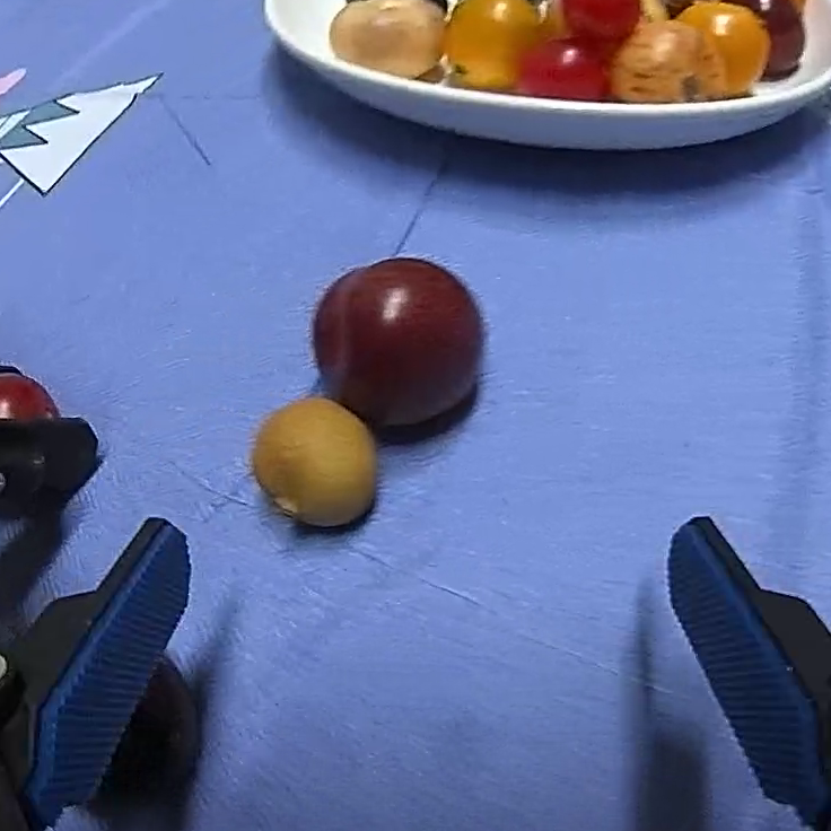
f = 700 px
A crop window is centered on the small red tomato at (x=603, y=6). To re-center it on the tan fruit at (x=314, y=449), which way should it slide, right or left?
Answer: left
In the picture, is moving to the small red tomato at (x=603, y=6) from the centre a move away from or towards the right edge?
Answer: towards
